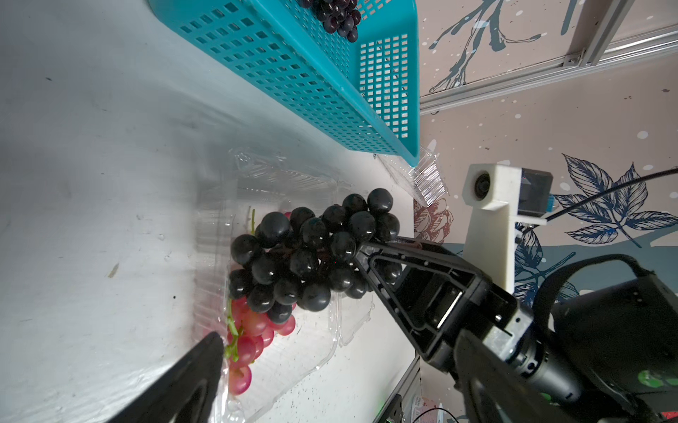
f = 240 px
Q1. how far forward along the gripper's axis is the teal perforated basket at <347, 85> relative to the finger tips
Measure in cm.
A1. Approximately 13.1 cm

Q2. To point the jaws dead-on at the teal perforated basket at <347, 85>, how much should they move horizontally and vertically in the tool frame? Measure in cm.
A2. 0.7 cm to the right; 8.3 cm up

